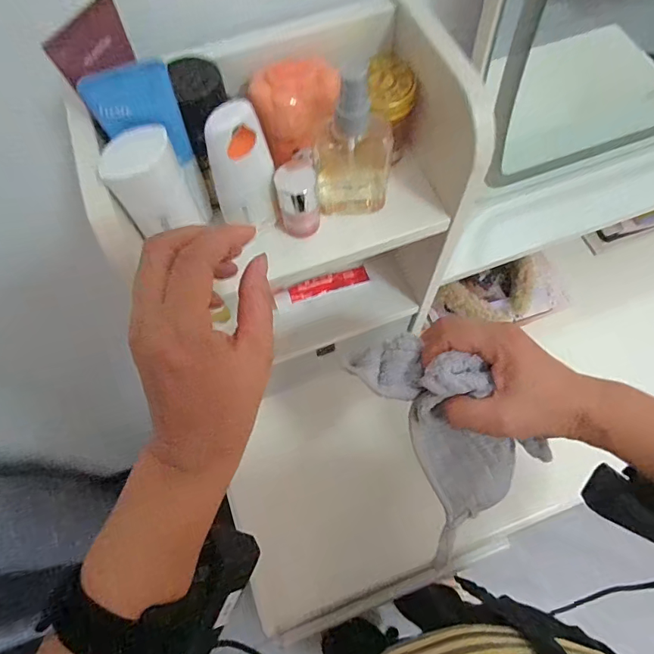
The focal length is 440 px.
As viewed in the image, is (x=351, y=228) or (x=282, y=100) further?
(x=351, y=228)

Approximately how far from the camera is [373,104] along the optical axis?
0.309 metres

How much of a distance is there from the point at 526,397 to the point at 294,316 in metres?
0.275

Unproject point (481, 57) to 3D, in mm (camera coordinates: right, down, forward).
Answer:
(128, -223, 367)

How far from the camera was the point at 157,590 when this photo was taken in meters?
0.220

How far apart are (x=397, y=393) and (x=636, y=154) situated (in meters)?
0.592

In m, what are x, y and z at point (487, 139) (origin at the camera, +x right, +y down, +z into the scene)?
(0.103, -0.121, 0.287)

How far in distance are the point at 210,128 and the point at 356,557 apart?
0.541 metres

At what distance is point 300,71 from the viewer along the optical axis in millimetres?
299

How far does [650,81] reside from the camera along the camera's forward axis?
74.0 centimetres

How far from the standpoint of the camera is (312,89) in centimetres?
29.5

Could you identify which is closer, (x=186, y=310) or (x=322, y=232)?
(x=186, y=310)

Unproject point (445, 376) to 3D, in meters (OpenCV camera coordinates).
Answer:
(0.077, 0.032, 0.289)

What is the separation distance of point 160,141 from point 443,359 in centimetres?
21.7

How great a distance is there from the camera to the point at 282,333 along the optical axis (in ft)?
1.644

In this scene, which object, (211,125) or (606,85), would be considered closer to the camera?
(211,125)

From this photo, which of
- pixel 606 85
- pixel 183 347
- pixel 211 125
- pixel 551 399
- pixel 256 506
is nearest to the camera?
pixel 183 347

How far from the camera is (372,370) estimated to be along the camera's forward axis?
0.310 meters

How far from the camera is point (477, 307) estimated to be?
0.548m

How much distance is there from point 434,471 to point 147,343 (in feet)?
0.721

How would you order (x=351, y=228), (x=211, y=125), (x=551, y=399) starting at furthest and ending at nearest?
(x=351, y=228) → (x=551, y=399) → (x=211, y=125)

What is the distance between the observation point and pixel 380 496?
629 mm

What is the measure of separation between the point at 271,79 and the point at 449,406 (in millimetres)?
250
